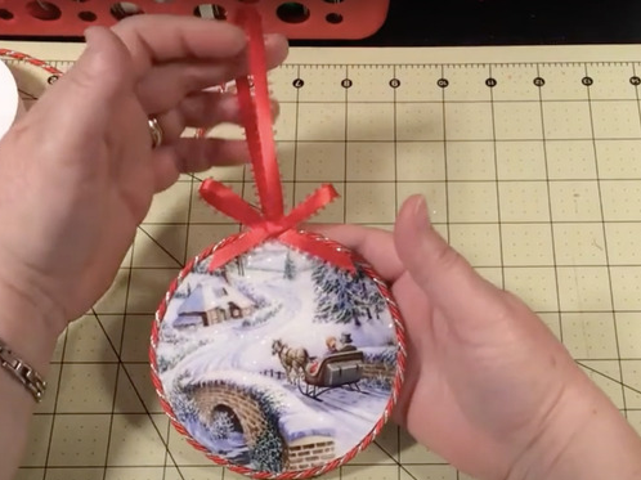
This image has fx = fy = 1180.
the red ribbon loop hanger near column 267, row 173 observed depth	46.9 centimeters
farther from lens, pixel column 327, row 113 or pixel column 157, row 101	pixel column 327, row 113
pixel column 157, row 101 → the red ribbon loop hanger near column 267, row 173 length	5.8 centimeters
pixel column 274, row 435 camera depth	47.0 centimeters
